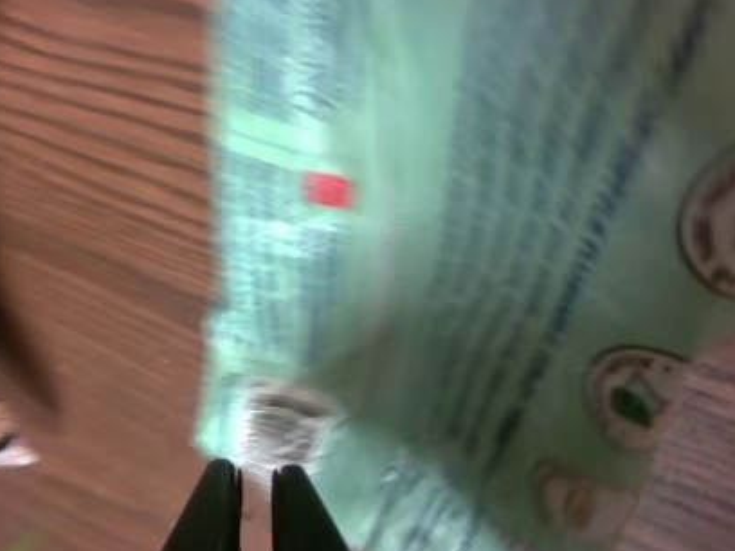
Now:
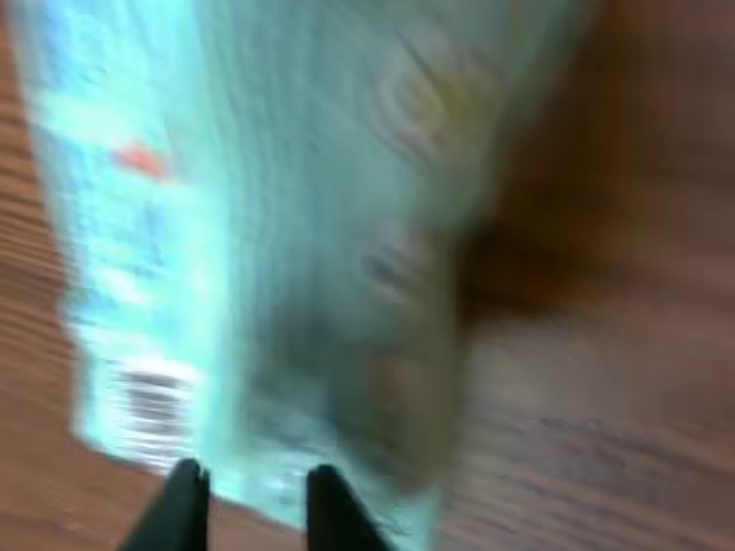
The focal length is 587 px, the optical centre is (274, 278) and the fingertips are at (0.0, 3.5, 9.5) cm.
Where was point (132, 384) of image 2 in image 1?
[275, 409]
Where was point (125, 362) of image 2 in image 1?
[266, 385]
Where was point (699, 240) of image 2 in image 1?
out of view
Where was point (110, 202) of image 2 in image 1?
[275, 227]
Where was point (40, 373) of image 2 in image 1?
[160, 378]
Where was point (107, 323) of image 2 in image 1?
[243, 341]
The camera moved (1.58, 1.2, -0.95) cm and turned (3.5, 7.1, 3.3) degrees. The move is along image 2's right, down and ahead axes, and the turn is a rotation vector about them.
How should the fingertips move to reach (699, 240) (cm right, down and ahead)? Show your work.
Match in image 1: out of view, so can't triangulate
Depth: about 8.5 cm
Right of the camera = (x - centre x) * depth / focal length = (699 - 274) * 8.5 / 587 = 6.2 cm
Down from the camera = (y - centre y) * depth / focal length = (240 - 278) * 8.5 / 587 = -0.6 cm
Offset = (right, down, depth) - fingertips = (6.2, -0.6, 8.5) - (0.0, 3.5, 9.5) = (6.2, -4.1, -1.0) cm
Between the fingers? no
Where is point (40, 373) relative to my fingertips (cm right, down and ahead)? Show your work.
Match in image 1: (160, 378)
Lens distortion: small
Corrected for the turn = (160, 378) rotated by (-3.5, -7.1, -3.3) degrees = (88, 428)
Disparity in y = 428 - 373 = 55 px
Pixels from centre = 428 - 278 = 150 px
Depth = (focal length * move down - pixels from centre * move ahead) / disparity = (587 * 1.2 - 150 * (-0.95)) / 55 = (704.4 - (-142.5)) / 55 = 846.9 / 55 = 15.4 cm
Right of the camera = (x - centre x) * depth / focal length = (40 - 274) * 15.4 / 587 = -6.1 cm
Down from the camera = (y - centre y) * depth / focal length = (373 - 278) * 15.4 / 587 = 2.5 cm
Offset = (right, down, depth) - fingertips = (-6.1, 2.5, 15.4) - (0.0, 3.5, 9.5) = (-6.1, -1.0, 5.9) cm
Between the fingers? no
